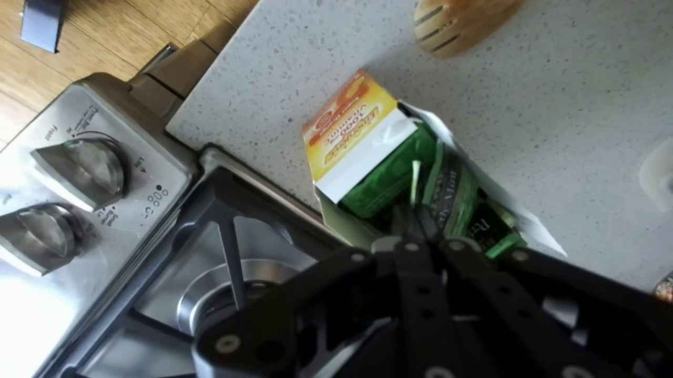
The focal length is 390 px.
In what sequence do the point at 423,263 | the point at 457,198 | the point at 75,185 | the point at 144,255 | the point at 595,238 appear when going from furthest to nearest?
the point at 595,238
the point at 144,255
the point at 75,185
the point at 457,198
the point at 423,263

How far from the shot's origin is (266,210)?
302mm

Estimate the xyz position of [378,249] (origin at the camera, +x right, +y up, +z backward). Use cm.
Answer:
(1.4, -2.1, -13.8)

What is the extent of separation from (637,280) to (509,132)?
295 mm

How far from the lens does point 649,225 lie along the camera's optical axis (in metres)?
0.431

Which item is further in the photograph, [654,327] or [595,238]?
[595,238]

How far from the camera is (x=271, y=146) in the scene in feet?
1.032

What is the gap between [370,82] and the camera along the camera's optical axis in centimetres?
25.9

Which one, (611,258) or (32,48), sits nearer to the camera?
(611,258)

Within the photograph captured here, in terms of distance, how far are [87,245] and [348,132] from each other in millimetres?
229

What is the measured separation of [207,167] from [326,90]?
0.110 metres

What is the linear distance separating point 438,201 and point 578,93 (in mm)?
235

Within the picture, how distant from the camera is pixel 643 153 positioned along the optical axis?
15.08 inches

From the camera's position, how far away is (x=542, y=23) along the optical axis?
1.005 feet

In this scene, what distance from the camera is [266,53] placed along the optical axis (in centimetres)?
28.1

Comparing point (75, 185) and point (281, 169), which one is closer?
point (75, 185)

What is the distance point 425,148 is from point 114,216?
0.239 m

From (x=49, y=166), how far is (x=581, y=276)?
0.295 metres

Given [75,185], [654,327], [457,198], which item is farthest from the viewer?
[75,185]

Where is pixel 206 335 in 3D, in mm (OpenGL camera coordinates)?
(-31, -34, -89)

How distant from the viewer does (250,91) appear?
0.292 metres

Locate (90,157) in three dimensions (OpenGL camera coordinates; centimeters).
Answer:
(-17.4, 2.3, -26.9)

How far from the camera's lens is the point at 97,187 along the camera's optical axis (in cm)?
26.7
